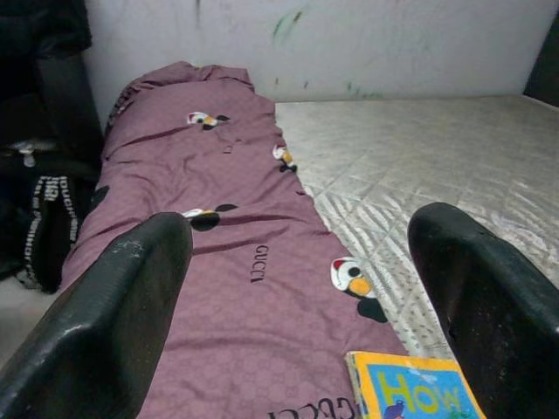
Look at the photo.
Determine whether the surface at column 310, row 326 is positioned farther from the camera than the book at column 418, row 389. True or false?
true
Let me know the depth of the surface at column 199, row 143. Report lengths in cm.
96.5 cm.
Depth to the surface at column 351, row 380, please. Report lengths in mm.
Estimated at 415 mm.
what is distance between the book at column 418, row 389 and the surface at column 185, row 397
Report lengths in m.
Best guess: 0.277 m.
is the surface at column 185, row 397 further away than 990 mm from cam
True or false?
false
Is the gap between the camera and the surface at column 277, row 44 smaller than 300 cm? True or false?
true
